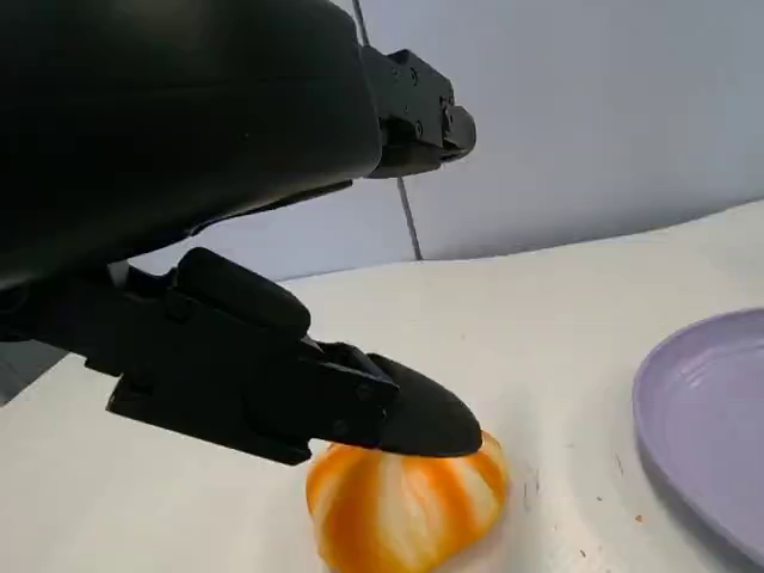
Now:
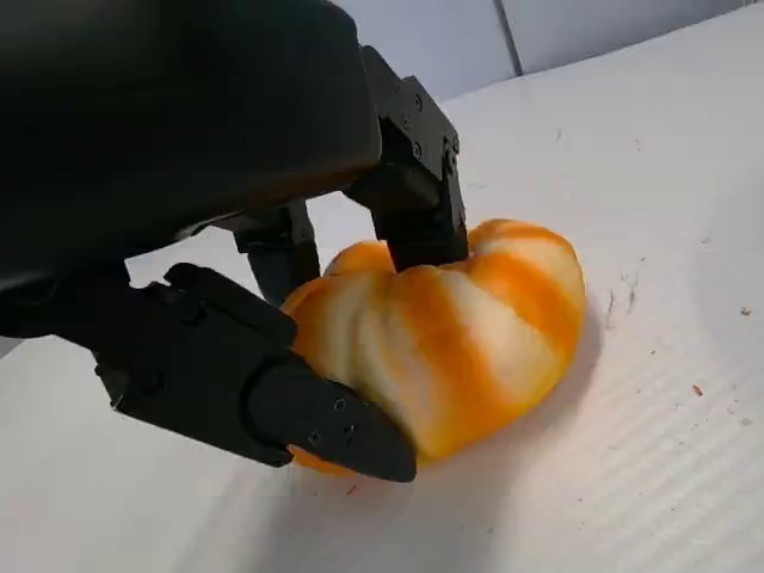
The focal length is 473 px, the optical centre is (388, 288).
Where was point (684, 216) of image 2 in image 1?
[558, 423]
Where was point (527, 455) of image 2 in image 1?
out of view
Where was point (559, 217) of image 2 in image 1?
[478, 412]
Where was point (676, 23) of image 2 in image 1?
[528, 244]
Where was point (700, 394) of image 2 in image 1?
[585, 558]
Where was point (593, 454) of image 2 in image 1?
out of view
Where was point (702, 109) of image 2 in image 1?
[556, 330]
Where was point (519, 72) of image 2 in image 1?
[420, 257]
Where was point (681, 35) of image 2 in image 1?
[532, 255]
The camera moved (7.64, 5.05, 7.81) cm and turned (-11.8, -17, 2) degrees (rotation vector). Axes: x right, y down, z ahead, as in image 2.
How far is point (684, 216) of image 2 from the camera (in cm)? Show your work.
In image 1: (558, 423)
Lens distortion: small
With the camera's turn undone = (558, 423) rotated by (11.8, 17, -2) degrees = (734, 326)
Shift in y = 326 − 216 = 110 px
Pixels from centre = 326 − 288 = 38 px
Depth = (focal length × move down − pixels from centre × move ahead) ÷ shift = (473 × 5.05 − 38 × 7.81) ÷ 110 = (2388.65 − 296.78) ÷ 110 = 2091.87 ÷ 110 = 19.0 cm
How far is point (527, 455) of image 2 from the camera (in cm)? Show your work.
In image 1: out of view, so can't triangulate
Depth by eye ≈ 12.8 cm
